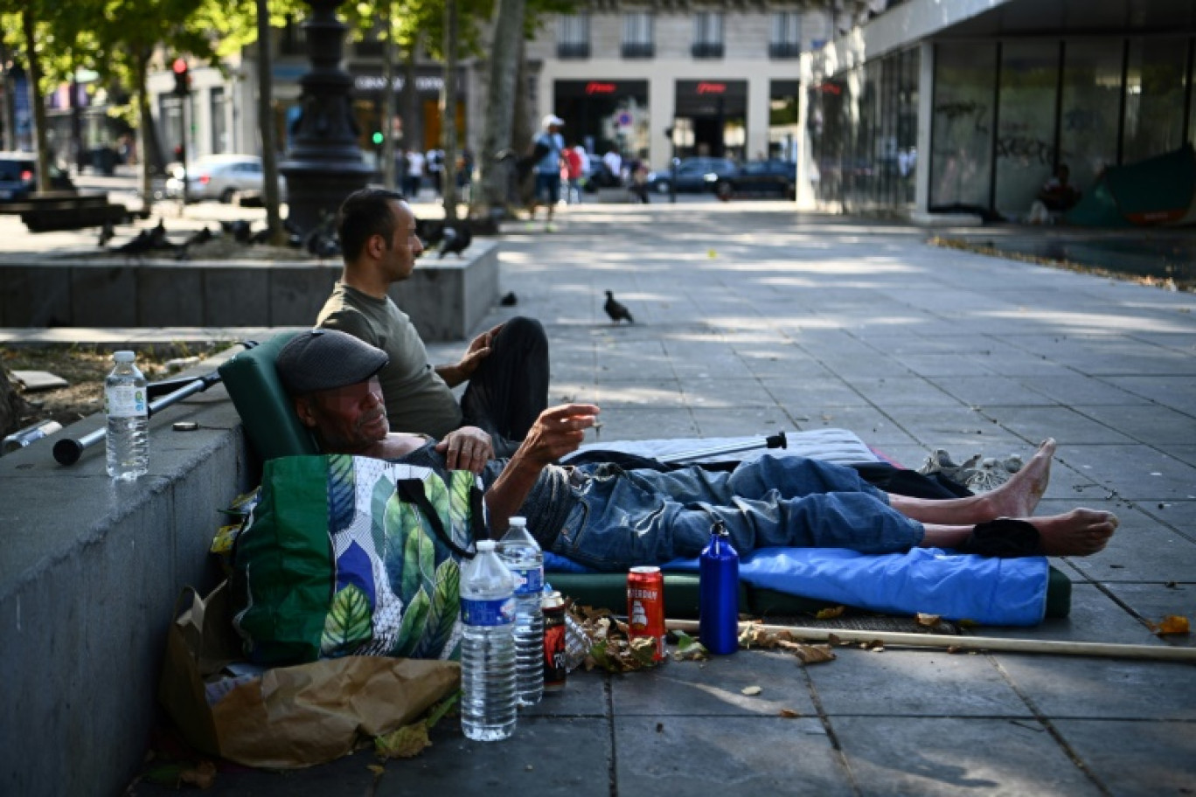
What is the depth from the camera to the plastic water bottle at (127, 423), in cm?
384.4
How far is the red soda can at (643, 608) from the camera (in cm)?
421.5
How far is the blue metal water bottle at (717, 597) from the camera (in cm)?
425.8
